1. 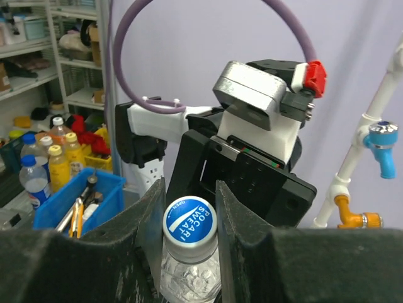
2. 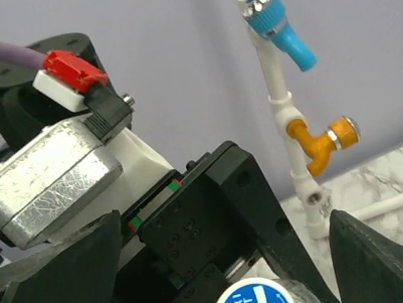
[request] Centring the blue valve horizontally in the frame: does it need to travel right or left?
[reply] left
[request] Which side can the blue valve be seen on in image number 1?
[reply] right
